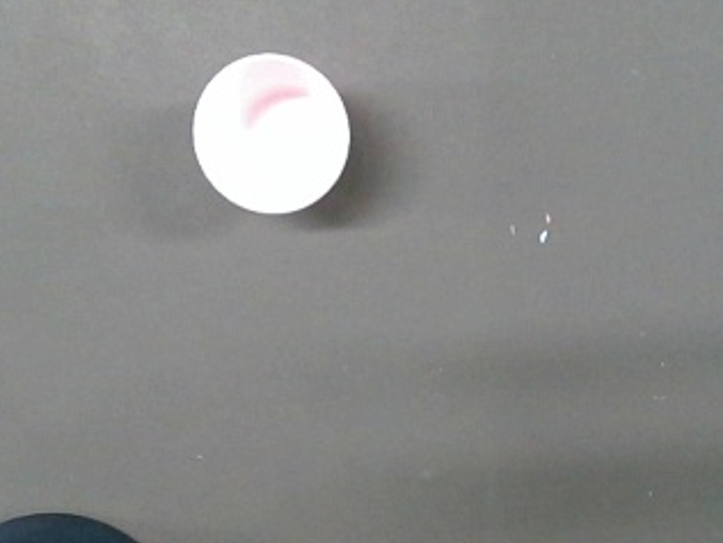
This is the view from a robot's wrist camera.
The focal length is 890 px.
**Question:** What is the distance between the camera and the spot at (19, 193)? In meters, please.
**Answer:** Maybe 0.540 m.

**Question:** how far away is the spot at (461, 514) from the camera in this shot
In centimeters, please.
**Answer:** I'd estimate 56.4 cm.

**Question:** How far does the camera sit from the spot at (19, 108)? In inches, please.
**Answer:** Its depth is about 21.0 in.

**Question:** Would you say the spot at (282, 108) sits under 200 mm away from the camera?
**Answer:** No

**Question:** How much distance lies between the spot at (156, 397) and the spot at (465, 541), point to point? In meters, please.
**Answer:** The distance is about 0.221 m.

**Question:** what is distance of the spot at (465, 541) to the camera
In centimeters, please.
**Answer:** Somewhere near 56.7 cm.

